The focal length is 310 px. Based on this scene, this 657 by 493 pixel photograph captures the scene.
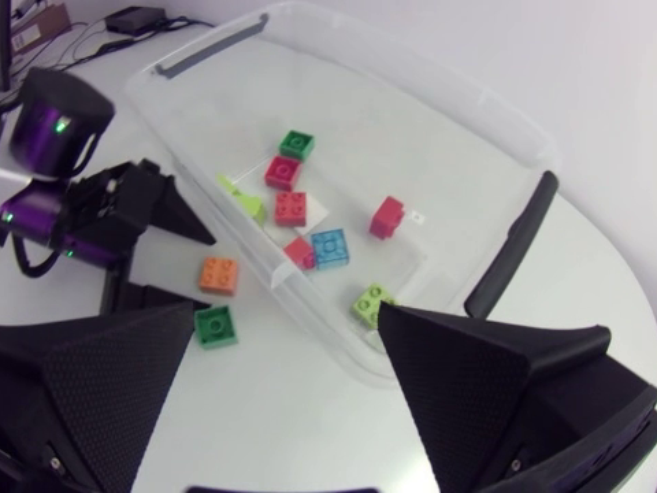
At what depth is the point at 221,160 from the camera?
33.0cm

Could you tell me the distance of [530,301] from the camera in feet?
1.079

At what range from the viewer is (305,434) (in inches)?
9.06

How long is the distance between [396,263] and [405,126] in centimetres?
14.2

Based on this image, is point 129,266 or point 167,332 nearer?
point 167,332

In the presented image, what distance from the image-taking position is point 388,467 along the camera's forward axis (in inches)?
8.71

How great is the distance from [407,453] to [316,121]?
35.6 centimetres

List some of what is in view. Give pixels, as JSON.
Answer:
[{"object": "clear plastic container", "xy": [412, 151]}]

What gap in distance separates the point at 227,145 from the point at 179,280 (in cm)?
15.6

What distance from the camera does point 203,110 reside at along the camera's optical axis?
0.875 feet

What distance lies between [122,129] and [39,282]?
275 mm

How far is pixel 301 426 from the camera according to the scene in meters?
0.234

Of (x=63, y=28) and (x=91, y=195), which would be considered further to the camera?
(x=63, y=28)

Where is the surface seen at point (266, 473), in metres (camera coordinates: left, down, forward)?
(0.045, 0.191, 0.207)

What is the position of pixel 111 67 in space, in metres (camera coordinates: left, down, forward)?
(0.491, -0.415, 0.502)

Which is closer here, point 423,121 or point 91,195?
point 91,195

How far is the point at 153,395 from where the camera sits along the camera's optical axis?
2.72 inches

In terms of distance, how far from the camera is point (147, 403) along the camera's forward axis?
0.065m
